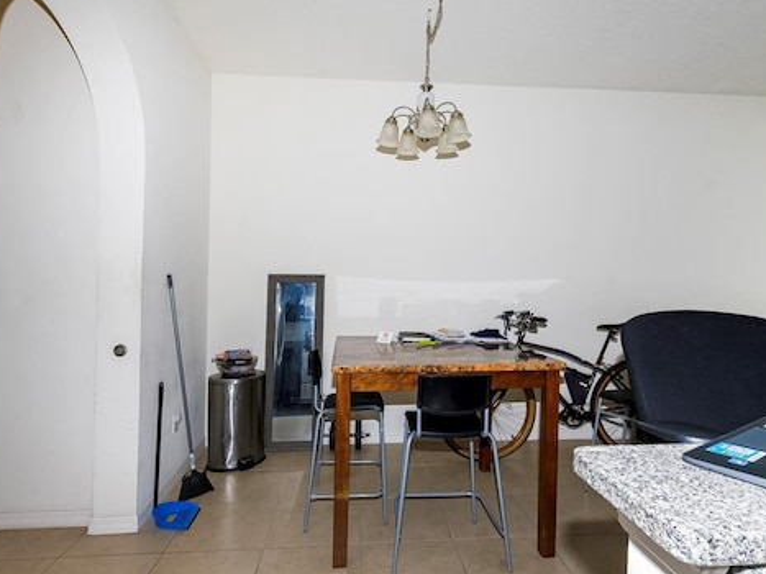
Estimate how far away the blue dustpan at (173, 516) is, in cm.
242.8
